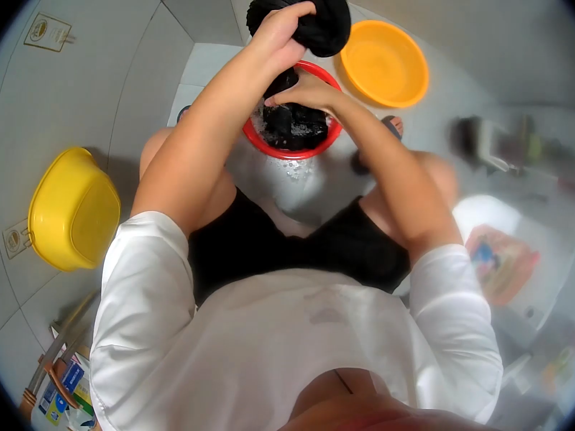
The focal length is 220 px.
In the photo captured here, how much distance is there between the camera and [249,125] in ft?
2.365

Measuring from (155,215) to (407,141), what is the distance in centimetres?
101.9

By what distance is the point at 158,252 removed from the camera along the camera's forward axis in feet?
0.702

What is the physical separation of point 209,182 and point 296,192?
627mm

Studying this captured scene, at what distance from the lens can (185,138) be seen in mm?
225

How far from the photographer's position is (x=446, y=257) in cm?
23.7

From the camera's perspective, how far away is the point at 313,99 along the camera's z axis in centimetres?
33.6

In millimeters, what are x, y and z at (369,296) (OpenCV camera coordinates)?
(120, 120, 297)

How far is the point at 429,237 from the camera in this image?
280 millimetres

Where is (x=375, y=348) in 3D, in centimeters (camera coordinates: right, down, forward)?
(10.3, 15.8, 21.3)

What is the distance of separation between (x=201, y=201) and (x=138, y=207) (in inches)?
3.57

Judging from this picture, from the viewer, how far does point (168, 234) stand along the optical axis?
0.761 ft

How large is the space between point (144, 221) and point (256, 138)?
0.566 m

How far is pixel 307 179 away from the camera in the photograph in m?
0.876

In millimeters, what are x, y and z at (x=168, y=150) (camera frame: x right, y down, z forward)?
(-142, -76, 228)

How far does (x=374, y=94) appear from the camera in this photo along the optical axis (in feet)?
2.265
